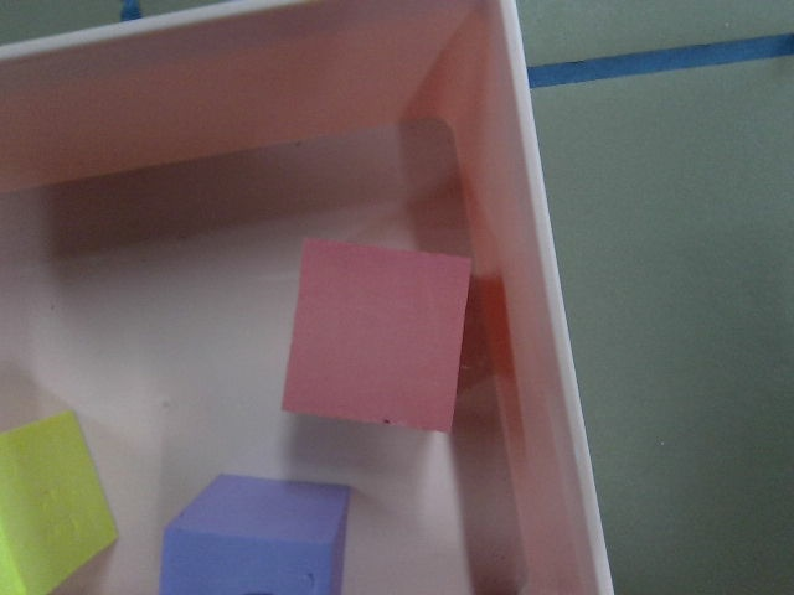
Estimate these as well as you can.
**Question:** If the red block seen at <379, 315> tows the purple block seen at <254, 536> behind it, which way is the pair heading in the image, right or left? Format: JSON
**Answer:** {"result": "right"}

**Question:** Passing an item from the spot of the red block seen at <379, 315> to the spot of the yellow-green block seen at <56, 520>, which image direction does it move: left or right? Format: JSON
**Answer:** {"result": "left"}

**Question:** Would pushing the purple block seen at <254, 536> away from the yellow-green block seen at <56, 520> send it rightward in this image? Format: JSON
**Answer:** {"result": "yes"}

